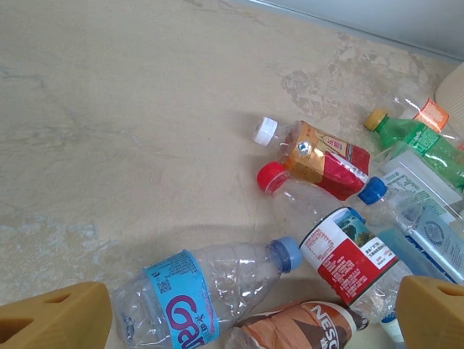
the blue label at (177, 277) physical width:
3.5 cm.
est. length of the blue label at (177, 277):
6.8 cm.
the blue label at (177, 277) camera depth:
24.0 cm.
